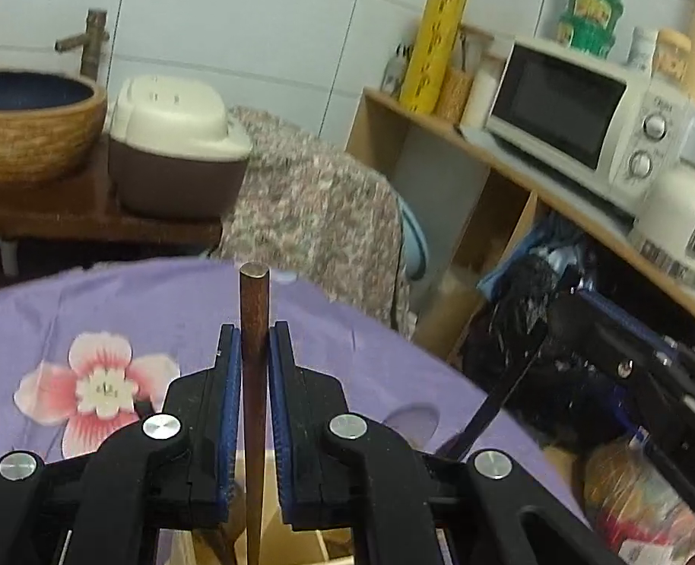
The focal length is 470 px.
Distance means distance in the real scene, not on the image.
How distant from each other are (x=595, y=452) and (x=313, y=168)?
736 millimetres

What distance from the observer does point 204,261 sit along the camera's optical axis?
57.1 cm

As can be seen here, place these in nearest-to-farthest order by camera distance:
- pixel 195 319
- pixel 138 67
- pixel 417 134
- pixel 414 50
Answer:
pixel 195 319
pixel 138 67
pixel 414 50
pixel 417 134

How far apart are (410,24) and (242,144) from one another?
79.0 cm

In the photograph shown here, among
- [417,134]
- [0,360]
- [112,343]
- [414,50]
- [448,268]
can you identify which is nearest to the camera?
[0,360]

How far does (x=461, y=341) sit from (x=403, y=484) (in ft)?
3.08

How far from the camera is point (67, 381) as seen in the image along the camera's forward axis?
373 mm

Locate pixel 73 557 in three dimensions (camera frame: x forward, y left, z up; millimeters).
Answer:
(46, 33, -38)

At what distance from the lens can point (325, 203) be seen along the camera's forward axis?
0.80 meters

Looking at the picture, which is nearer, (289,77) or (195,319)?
(195,319)

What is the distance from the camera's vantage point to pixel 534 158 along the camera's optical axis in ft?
3.24

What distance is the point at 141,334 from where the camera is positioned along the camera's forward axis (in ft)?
1.51

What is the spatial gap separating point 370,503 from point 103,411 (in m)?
0.38

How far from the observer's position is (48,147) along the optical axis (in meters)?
0.58

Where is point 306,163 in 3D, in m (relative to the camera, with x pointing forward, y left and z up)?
(0.801, 0.071, 0.209)

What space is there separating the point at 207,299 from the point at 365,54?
93.4 centimetres

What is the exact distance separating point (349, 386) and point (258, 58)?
886 millimetres

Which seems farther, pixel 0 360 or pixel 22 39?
pixel 22 39

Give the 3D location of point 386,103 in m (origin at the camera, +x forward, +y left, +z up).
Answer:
(1.163, -0.115, 0.464)

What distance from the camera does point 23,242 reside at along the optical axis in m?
0.80

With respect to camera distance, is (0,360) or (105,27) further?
(105,27)

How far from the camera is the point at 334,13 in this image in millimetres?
1065

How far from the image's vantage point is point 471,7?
1.10 m
